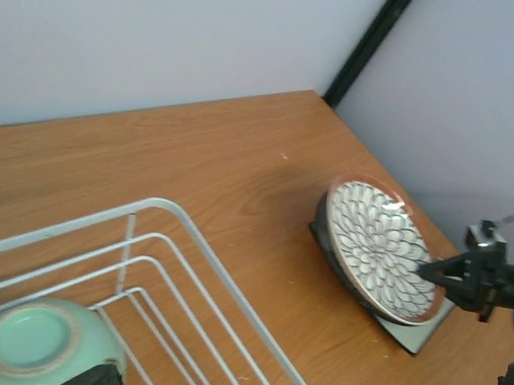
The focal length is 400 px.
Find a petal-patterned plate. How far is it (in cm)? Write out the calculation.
Location: (380, 247)
Edge pixels: (341, 178), (422, 321)
Span in pixels = √((422 - 341)² + (321 - 178)²) = 164 px
True span ≈ 21.6 cm
Depth = focal length × true span / span in pixels = 400 × 21.6 / 164 = 52.7 cm
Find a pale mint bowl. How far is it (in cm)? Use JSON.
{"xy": [40, 343], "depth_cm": 26.1}
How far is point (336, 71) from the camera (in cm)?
78.4
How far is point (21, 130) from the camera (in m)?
0.416
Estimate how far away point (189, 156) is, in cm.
51.7
